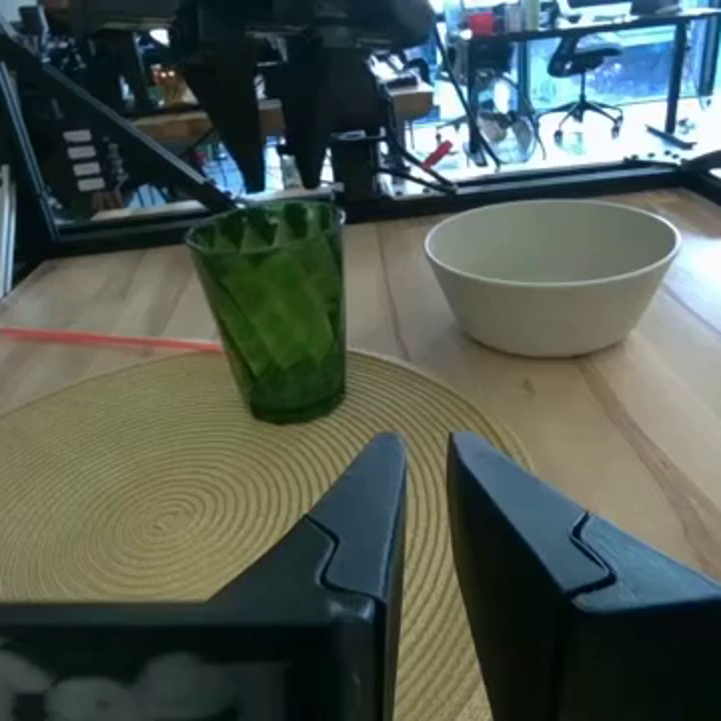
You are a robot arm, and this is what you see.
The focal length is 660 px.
[request] For a robot that picked up the green cup, which way would it carry it to reach the white bowl seen at (x=549, y=267), left or right in the frame?
[reply] right
[request] In the robot's view, is the green cup narrower than 10 centimeters?
[reply] yes
[request] compared to the green cup, is the white bowl seen at (x=549, y=267) farther from or closer to the camera?
[reply] farther
